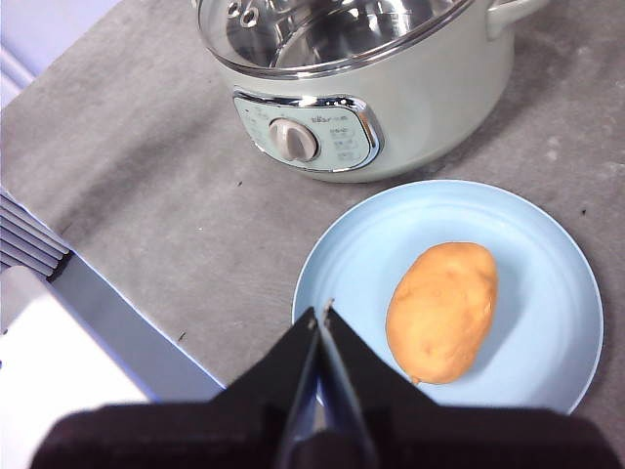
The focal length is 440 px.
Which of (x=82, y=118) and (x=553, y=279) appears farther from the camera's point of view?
(x=82, y=118)

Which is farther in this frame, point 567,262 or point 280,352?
point 567,262

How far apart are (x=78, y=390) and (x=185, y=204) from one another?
0.198 m

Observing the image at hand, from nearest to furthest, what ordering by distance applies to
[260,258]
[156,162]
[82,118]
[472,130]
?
[472,130] → [260,258] → [156,162] → [82,118]

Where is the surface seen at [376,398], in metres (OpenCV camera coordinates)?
(0.010, 0.030, 0.081)

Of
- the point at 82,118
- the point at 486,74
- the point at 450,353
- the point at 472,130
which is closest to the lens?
the point at 450,353

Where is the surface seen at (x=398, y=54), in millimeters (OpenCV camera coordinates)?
(49, -112, 276)

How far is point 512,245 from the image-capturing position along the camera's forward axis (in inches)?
12.67

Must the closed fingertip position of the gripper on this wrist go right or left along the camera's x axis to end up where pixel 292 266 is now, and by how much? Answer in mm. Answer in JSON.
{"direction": "left", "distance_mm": 24}

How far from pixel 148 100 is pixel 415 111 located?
15.51 inches

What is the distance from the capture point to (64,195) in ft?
1.706

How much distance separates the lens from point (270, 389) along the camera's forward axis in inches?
3.30

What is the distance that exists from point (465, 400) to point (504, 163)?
7.54 inches

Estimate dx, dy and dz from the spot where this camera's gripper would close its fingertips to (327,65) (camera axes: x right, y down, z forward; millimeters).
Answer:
(5, -133, 148)

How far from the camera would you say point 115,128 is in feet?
1.831

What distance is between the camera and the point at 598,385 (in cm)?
26.7

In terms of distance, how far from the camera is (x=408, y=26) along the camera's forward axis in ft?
1.376

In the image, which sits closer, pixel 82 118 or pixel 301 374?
pixel 301 374

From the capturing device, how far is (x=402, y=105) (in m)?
0.304

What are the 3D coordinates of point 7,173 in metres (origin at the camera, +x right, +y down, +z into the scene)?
(-0.413, -0.079, 0.583)

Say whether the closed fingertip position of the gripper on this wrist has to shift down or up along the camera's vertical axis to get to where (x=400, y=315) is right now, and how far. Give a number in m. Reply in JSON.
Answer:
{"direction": "down", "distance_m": 0.025}

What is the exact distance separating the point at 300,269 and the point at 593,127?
26.3 centimetres

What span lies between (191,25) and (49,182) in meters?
0.289

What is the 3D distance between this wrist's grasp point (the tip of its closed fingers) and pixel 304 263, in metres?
0.242

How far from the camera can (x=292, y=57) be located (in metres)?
0.396

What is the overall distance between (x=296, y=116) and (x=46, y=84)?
22.04 inches

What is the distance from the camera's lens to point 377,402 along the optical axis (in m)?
0.080
